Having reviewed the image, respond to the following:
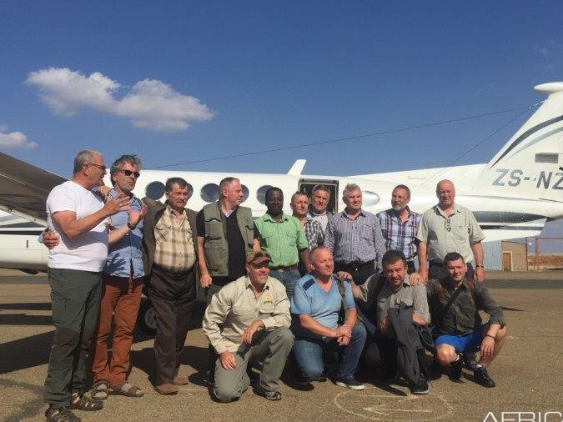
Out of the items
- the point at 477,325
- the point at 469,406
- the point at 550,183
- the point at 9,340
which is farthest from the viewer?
the point at 550,183

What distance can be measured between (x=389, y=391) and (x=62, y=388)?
286 centimetres

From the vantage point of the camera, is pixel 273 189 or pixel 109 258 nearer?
pixel 109 258

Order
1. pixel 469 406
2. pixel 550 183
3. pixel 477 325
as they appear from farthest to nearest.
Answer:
pixel 550 183
pixel 477 325
pixel 469 406

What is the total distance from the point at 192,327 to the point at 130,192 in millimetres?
4256

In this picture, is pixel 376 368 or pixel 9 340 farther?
pixel 9 340

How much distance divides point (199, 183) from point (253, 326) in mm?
5866

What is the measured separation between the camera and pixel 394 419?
371 centimetres

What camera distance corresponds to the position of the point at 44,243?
3.58 meters

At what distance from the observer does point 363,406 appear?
403cm

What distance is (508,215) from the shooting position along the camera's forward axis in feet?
33.7

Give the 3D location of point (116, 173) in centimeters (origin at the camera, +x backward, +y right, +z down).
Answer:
(-417, -147, -33)

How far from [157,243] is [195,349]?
251 centimetres

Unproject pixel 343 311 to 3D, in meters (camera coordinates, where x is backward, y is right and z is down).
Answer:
(-4.85, 0.64, 1.04)

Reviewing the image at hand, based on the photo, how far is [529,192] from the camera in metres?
10.8

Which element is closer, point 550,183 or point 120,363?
point 120,363

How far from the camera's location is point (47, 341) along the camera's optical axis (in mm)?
6680

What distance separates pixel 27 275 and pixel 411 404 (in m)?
23.8

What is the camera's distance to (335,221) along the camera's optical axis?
555 cm

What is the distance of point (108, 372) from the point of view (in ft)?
14.2

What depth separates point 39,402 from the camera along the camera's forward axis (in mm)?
4085

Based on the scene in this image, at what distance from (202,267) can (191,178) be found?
17.8ft

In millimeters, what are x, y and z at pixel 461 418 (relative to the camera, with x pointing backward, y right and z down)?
(-3714, 1425, 1638)
